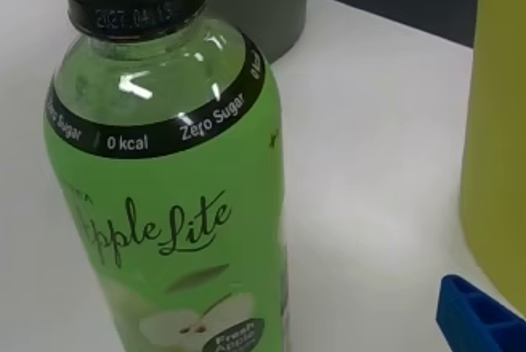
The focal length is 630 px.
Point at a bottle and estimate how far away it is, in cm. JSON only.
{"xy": [167, 192], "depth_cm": 14.4}
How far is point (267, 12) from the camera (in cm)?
38.6
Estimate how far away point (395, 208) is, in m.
0.32
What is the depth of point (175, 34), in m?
0.14
